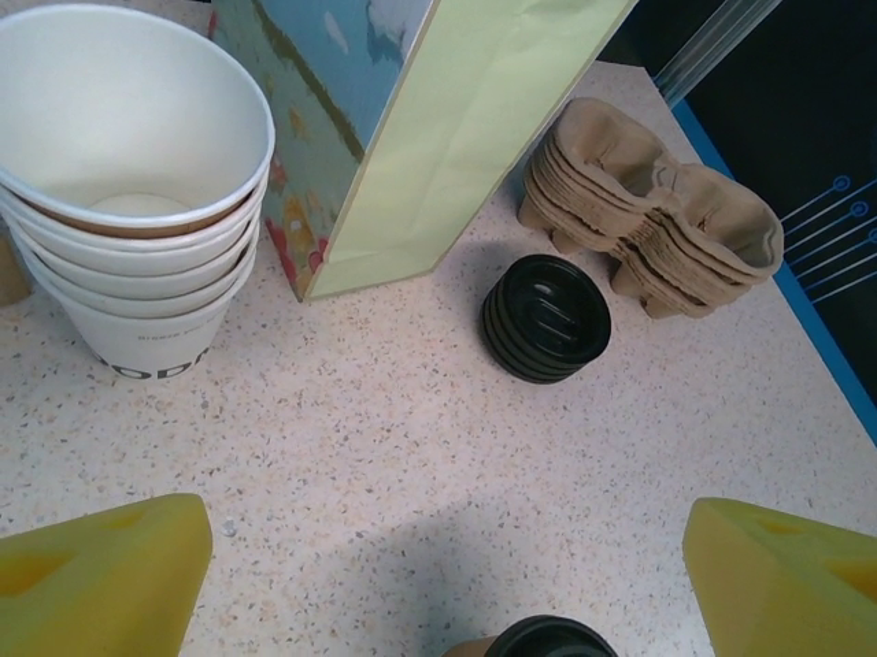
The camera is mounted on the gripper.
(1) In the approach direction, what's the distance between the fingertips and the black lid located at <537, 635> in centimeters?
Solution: To be level with the black lid located at <537, 635>, the gripper must still advance 8.1cm.
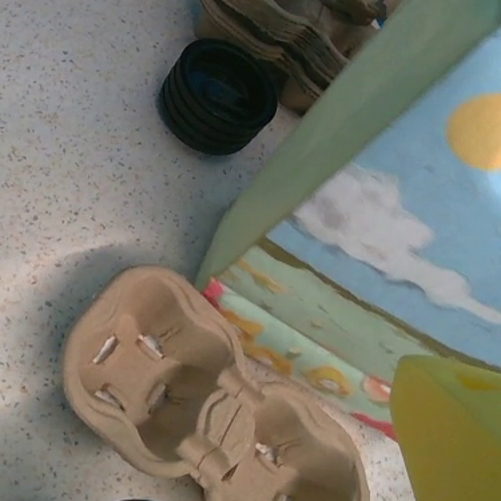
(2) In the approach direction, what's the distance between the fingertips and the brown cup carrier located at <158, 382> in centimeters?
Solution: To be level with the brown cup carrier located at <158, 382>, the gripper must still advance 17.3cm.
